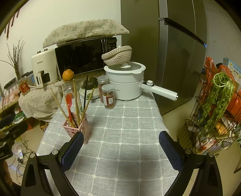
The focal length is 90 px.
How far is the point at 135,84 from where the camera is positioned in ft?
1.566

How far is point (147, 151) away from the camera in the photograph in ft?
0.941

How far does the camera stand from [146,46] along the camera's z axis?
59.7cm

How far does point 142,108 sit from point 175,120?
551 mm

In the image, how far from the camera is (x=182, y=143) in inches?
19.25

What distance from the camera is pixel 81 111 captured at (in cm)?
29.9

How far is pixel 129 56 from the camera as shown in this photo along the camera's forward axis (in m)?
0.474

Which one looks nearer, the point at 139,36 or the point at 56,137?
the point at 56,137

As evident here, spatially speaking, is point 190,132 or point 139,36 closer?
point 190,132

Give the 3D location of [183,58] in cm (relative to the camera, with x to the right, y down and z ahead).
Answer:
(47.6, -31.5, 55.2)

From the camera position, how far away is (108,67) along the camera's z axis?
0.516m

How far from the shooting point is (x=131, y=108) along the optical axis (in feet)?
1.583

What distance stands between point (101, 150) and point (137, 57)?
28.87 inches

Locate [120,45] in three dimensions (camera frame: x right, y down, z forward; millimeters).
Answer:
(-3, -589, 925)

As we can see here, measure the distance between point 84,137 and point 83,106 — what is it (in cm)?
24.3

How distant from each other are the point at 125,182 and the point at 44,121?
82.4 centimetres

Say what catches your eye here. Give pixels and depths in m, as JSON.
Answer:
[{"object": "jars", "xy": [108, 97], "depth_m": 0.444}]

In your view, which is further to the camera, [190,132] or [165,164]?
[190,132]
